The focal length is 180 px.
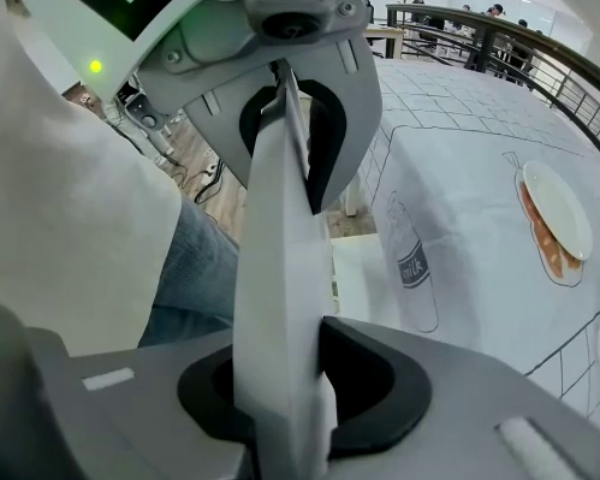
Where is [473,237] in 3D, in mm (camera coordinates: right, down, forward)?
(153, 0, 123)

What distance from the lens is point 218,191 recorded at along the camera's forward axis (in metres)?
1.29

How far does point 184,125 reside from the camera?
6.721 feet

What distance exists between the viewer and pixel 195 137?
5.882 feet

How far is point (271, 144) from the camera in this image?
9.8cm

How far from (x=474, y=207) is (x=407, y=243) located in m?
0.10

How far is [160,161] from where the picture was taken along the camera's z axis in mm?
1683

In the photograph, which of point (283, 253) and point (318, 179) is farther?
point (318, 179)

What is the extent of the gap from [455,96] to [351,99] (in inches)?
15.01

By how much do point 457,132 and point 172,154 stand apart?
2471 mm

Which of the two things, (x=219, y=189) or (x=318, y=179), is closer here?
(x=318, y=179)

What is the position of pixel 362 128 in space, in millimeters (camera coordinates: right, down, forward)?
(33, -59, 82)

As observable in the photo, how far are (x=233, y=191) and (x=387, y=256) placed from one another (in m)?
1.20

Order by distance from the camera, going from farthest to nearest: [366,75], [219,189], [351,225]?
[219,189] > [351,225] > [366,75]

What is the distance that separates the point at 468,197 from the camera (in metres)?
0.14

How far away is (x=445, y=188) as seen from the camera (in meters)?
0.15

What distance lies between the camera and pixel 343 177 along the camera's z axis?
109 millimetres

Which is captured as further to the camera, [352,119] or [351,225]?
[351,225]

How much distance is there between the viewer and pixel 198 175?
1438mm

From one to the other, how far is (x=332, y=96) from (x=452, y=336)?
0.688ft

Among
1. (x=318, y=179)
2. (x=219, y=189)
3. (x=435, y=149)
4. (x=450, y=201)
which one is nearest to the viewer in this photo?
(x=318, y=179)

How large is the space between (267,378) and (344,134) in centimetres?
11.1

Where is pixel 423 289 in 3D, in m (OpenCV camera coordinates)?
(0.143, 0.059, 0.184)
